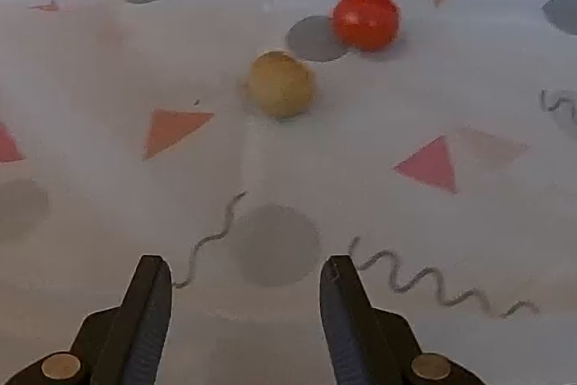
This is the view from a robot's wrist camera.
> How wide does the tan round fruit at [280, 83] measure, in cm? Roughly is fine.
3
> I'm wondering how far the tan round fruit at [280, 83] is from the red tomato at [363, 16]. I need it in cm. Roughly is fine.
5
